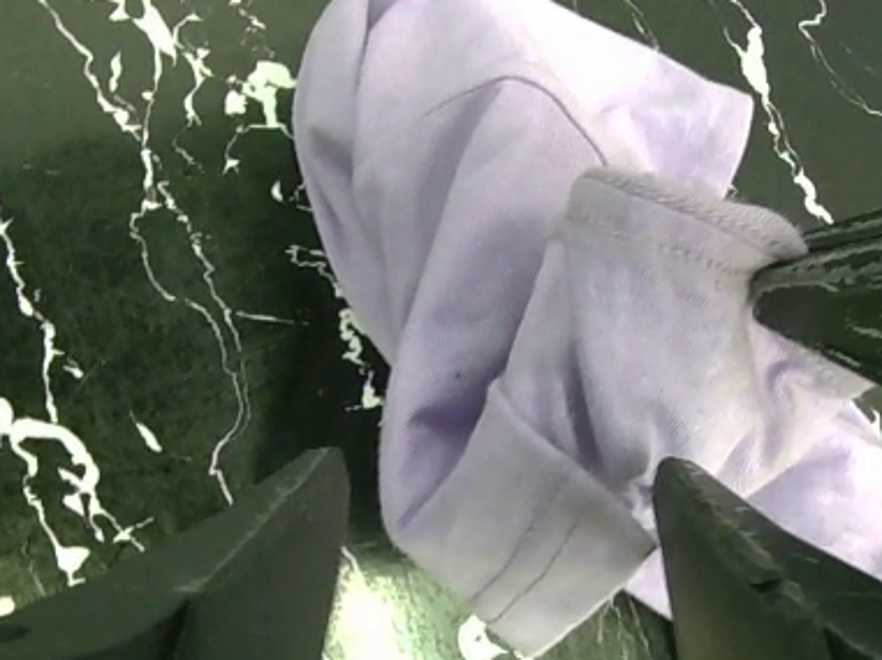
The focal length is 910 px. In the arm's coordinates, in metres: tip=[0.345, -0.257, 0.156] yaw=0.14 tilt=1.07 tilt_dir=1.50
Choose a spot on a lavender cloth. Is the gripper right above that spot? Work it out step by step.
Lavender cloth: at (547, 292)
Spot straight below the gripper: (480, 488)
Gap right in the image ≈ 0.007 m
Gap up in the image ≈ 0.033 m
Image right, in the arm's axes = (cos(yaw), sin(yaw)) = (cos(0.14), sin(0.14)) = (0.990, 0.140)
Image up, in the arm's axes = (-sin(yaw), cos(yaw)) = (-0.140, 0.990)
Move = gap right × image right + gap up × image up = 0.007 × (0.990, 0.140) + 0.033 × (-0.140, 0.990) = (0.002, 0.034) m
New position = tip + move = (0.345, -0.257) + (0.002, 0.034) = (0.347, -0.223) m
Distance to move = √(0.002² + 0.034²) = 0.034 m
Lined up (within 0.02 m)? 0.034 ≥ 0.02, so no
